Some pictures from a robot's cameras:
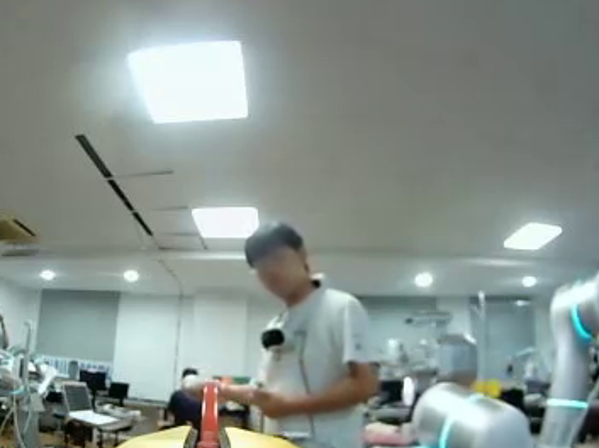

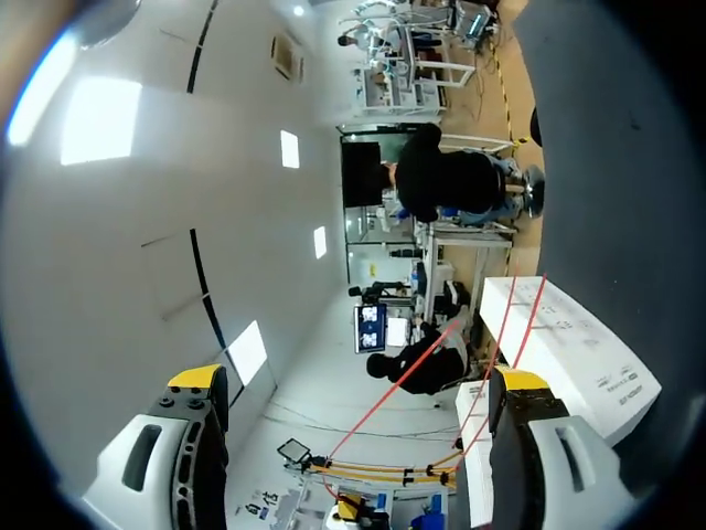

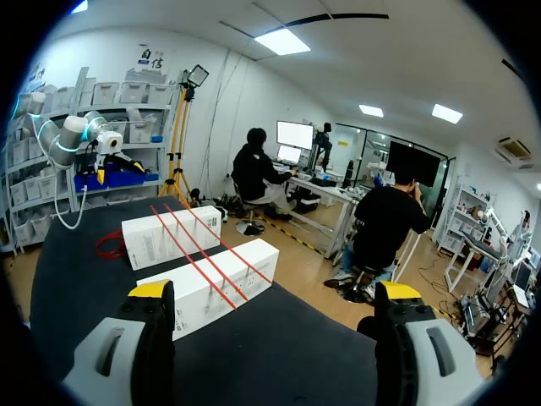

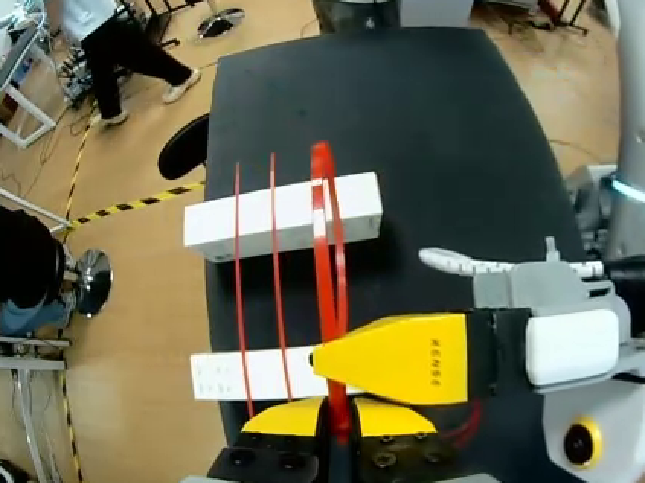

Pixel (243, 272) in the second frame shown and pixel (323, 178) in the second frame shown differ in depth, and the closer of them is pixel (243, 272) in the second frame shown.
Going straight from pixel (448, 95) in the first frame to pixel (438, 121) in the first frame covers 0.25 metres.
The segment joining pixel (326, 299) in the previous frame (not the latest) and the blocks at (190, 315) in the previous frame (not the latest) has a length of 1.38 metres.
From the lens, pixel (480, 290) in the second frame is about 2.41 metres away.
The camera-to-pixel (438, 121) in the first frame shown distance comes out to 2.35 metres.
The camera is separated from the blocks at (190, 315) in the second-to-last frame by 0.22 metres.
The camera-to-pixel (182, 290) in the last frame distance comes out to 1.35 metres.
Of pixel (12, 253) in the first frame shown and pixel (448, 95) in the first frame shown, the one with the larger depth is pixel (12, 253) in the first frame shown.
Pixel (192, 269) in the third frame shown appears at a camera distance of 0.26 metres.
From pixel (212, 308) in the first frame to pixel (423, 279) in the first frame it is 3.04 metres.
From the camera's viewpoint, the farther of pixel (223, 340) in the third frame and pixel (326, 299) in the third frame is pixel (326, 299) in the third frame.
